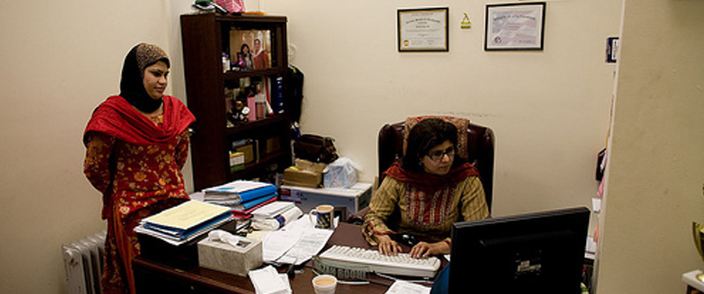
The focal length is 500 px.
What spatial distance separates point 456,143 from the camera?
2.34m

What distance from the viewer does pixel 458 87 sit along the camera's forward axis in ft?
11.3

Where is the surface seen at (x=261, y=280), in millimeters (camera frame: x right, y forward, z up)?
(-310, 1716, -458)

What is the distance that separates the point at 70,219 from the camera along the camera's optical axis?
277 cm

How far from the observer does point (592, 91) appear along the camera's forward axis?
3.05m

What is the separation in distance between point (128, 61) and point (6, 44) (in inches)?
22.7

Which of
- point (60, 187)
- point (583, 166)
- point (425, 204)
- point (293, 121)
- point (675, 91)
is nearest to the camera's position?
point (675, 91)

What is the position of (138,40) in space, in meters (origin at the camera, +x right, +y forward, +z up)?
(-1.29, 3.01, 0.64)

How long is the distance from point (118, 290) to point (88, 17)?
1465 millimetres

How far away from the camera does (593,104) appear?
10.1ft

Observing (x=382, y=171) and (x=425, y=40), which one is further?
(x=425, y=40)

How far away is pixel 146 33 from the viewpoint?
10.0ft

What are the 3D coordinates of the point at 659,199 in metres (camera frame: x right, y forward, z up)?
(0.79, 1.29, -0.13)

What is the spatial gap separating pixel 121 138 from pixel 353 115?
1953 millimetres

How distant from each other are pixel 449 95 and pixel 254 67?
4.59 feet

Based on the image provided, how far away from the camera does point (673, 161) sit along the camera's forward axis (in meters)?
1.26

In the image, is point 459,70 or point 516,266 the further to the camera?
point 459,70

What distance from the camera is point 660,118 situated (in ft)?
4.08

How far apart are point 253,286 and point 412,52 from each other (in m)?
2.30

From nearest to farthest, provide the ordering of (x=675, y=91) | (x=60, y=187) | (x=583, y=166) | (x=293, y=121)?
(x=675, y=91) < (x=60, y=187) < (x=583, y=166) < (x=293, y=121)

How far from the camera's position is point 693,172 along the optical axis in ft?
4.11

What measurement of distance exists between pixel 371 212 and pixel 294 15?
7.22 ft

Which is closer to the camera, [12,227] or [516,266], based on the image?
[516,266]
